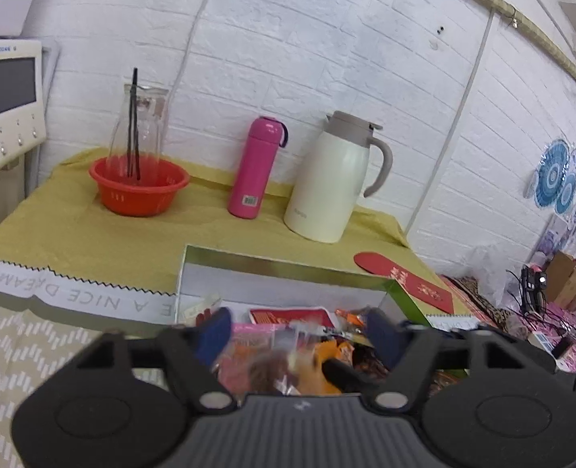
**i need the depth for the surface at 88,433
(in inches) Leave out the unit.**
1.6

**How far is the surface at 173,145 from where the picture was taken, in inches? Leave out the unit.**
22.5

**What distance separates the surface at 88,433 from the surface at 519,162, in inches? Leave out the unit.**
46.1

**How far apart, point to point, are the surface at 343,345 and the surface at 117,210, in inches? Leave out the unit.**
15.8

